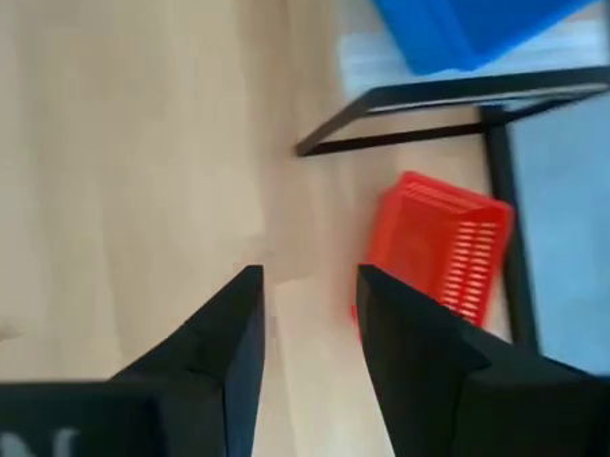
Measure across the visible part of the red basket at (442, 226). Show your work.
Physical size ~ 12.0 cm
Edge pixels: (375, 225), (499, 267)
Size in the image = sqrt((499 - 375)**2 + (267 - 225)**2) = 131 px
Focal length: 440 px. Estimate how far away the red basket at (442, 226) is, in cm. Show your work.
Depth = focal length * physical size / size in the image = 440 * 12.0 / 131 = 40.3 cm
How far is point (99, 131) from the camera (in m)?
0.390
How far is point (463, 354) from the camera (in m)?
0.063
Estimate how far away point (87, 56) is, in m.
0.391
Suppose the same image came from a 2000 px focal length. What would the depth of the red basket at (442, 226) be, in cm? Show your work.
Depth = focal length * physical size / size in the image = 2000 * 12.0 / 131 = 183.2 cm
